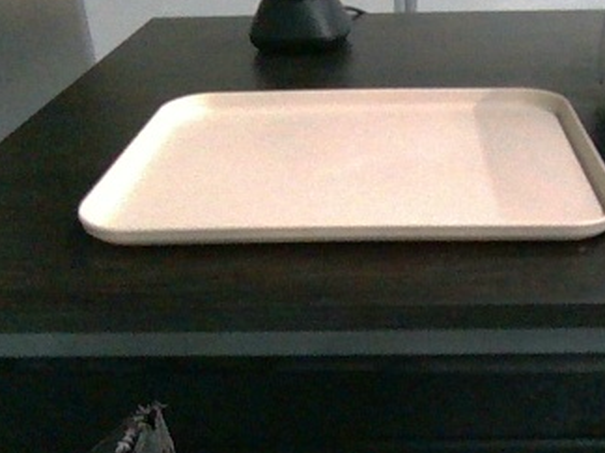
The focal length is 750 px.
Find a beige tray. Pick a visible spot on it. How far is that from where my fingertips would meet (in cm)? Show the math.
Where the fingertips would meet: pixel (467, 427), depth: about 10.0 cm
Beige tray: pixel (282, 166), depth: about 49.3 cm
Forward = object depth - fingertip depth = 49.3 - 10.0 = 39.3 cm
Right of the fingertips: about -8.7 cm
Down from the fingertips: about -8.3 cm
Total distance = sqrt(forward^2 + right^2 + down^2) = sqrt(39.3^2 + (-8.7)^2 + (-8.3)^2) = 41.1 cm
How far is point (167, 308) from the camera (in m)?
0.36
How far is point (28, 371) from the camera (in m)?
0.38
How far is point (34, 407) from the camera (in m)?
0.39
